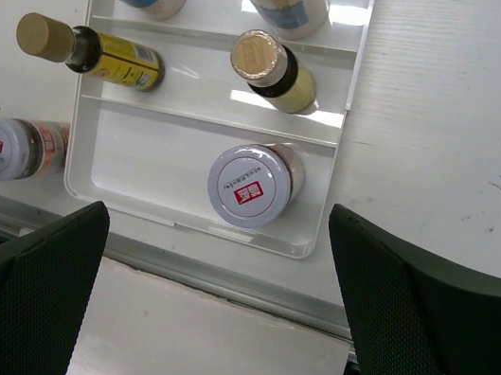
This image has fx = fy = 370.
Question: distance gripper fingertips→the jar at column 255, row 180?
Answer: 12.1 cm

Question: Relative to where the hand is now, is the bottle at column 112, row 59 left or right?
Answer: left

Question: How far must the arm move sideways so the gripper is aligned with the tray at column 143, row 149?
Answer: left: 9.2 cm

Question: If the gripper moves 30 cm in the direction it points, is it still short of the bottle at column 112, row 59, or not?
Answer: no

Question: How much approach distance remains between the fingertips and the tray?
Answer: 19.0 cm

